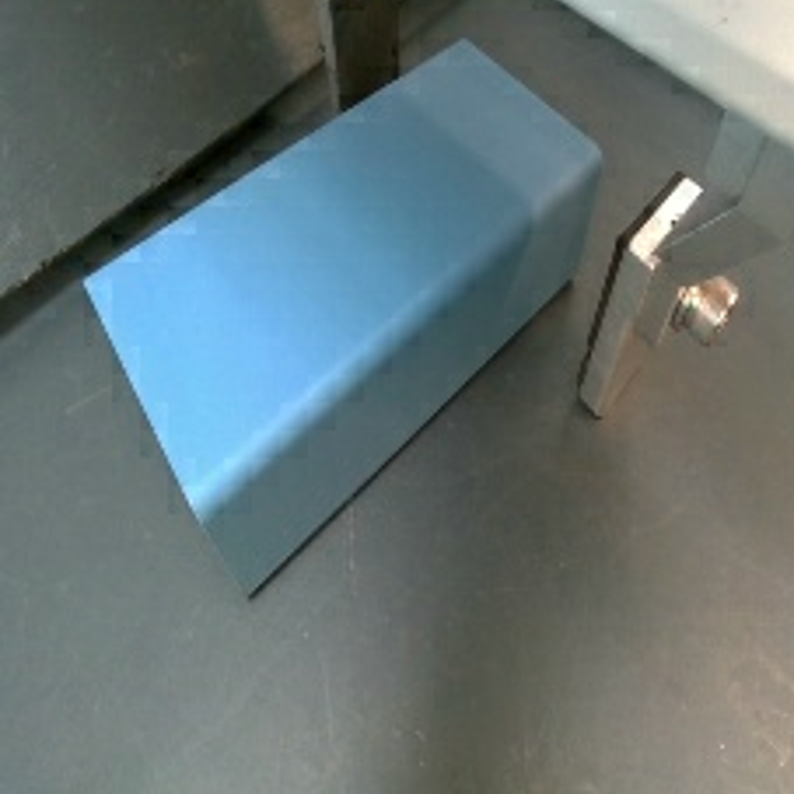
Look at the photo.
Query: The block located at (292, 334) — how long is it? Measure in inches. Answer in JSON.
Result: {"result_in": 3.9}
